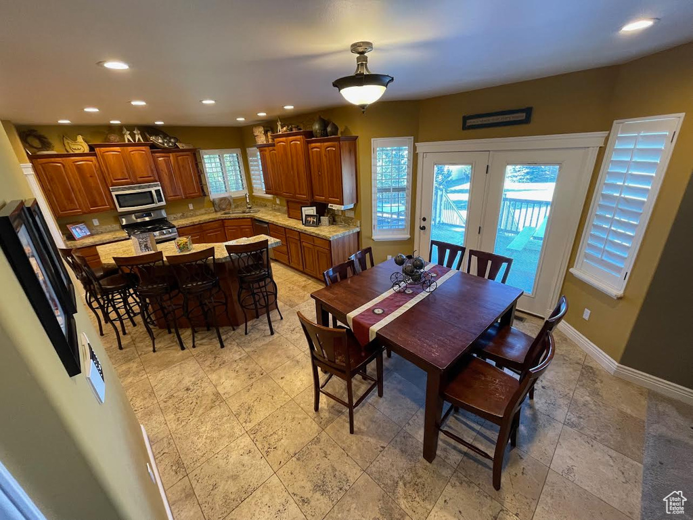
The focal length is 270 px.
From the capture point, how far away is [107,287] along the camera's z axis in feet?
9.66

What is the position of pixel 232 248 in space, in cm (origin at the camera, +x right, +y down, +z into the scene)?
(-120, -13, 285)

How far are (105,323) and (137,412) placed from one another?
1951mm

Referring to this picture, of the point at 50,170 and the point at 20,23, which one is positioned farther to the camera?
the point at 50,170

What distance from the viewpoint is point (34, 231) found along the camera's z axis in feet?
2.83

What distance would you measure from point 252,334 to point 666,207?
13.1ft

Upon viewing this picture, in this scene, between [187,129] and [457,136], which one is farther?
[187,129]

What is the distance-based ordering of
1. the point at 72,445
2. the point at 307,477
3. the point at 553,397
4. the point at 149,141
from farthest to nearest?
the point at 149,141 → the point at 553,397 → the point at 307,477 → the point at 72,445

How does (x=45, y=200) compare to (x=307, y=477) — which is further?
(x=45, y=200)

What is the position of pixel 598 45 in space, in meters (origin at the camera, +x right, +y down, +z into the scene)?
(1.72, -1.47, 1.84)

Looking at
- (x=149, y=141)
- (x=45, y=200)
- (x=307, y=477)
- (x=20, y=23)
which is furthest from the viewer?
(x=149, y=141)

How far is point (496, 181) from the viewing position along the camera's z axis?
325 cm

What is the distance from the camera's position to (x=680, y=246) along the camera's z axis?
2023 mm

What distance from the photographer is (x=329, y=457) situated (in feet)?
6.35

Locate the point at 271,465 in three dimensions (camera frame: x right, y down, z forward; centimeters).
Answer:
(-53, 145, 191)

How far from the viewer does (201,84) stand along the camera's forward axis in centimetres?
242

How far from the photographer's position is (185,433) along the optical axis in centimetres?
215

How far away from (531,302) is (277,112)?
4.55 metres

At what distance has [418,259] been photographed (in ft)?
8.27

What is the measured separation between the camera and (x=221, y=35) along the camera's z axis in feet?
4.76

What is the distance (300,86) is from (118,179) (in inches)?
154

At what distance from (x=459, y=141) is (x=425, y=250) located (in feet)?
5.14

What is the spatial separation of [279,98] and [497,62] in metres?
2.27
